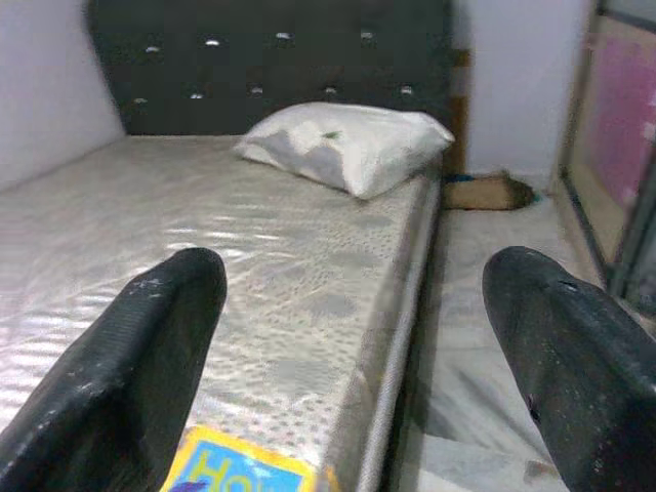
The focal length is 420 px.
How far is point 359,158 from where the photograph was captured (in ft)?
3.28

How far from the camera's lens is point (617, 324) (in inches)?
2.55

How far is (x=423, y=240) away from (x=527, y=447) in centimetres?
48.9

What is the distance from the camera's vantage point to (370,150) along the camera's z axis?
1018 mm

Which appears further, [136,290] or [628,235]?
[628,235]

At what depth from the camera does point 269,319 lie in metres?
0.70

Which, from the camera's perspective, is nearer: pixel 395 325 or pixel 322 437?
pixel 322 437

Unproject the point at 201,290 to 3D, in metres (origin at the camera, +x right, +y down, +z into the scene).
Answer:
(-0.027, 0.010, 0.088)

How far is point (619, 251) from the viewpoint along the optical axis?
106.2 centimetres

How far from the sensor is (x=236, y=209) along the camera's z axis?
1.07 metres

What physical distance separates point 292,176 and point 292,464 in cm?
87.6

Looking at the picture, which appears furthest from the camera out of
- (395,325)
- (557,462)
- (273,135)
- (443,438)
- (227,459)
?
(273,135)

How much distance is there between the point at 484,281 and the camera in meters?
0.11

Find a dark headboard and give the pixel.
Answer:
(278, 62)

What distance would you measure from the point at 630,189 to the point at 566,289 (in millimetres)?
1187

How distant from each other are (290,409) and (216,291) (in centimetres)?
49.0

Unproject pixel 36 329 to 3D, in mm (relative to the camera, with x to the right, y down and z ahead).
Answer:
(-526, 152, 744)

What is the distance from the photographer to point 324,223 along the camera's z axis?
0.96 m
